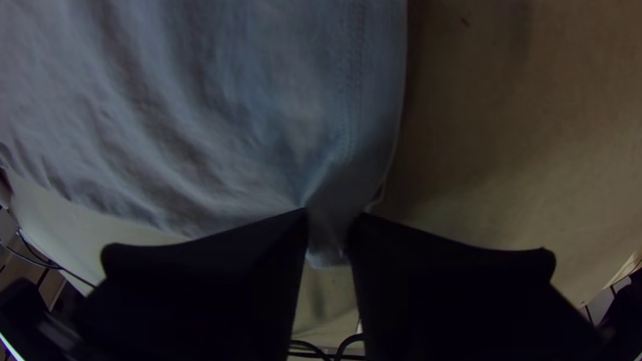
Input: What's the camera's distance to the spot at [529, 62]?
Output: ~6.9 centimeters
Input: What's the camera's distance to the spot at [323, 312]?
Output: ~18.5 centimeters
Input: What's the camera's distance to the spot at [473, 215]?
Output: ~11.5 centimeters
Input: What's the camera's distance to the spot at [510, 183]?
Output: ~10.1 centimeters
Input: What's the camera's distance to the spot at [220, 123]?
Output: ~8.7 centimeters
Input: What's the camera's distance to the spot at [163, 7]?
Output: ~6.2 centimeters
